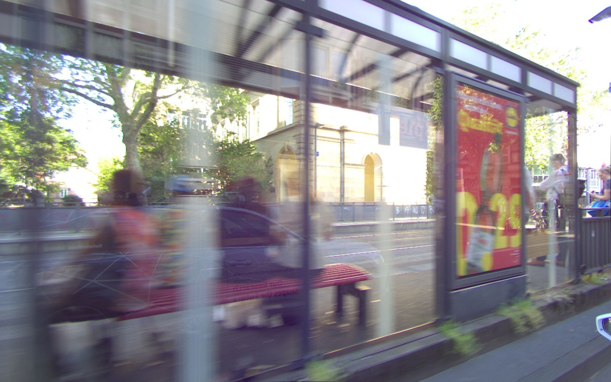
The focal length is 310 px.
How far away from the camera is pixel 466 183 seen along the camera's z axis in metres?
2.93

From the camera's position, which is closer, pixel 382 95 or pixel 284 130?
pixel 382 95

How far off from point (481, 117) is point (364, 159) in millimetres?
25557

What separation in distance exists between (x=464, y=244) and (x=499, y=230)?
0.59 meters

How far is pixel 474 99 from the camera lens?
2.98 meters

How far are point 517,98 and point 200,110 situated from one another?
337 centimetres

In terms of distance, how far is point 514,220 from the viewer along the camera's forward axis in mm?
3315

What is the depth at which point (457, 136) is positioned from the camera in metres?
2.84

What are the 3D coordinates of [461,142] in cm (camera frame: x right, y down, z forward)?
(142, -45, 288)

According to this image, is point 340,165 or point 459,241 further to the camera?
point 340,165

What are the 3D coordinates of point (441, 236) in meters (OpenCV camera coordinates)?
(1.16, 0.36, 2.71)

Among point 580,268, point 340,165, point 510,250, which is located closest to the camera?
point 510,250

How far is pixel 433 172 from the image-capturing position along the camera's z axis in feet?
9.07

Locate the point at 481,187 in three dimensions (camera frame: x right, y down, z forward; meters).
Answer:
(1.70, -0.05, 3.06)

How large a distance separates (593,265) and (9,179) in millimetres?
6366

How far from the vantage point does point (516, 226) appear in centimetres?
339

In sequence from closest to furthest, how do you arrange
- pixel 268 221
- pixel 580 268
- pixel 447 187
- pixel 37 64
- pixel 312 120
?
pixel 37 64
pixel 312 120
pixel 268 221
pixel 447 187
pixel 580 268

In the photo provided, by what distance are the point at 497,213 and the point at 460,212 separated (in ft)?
2.18

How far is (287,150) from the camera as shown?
23.6m

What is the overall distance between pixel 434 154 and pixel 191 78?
2.10 meters

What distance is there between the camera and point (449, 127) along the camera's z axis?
2750 millimetres

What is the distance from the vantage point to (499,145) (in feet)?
10.6
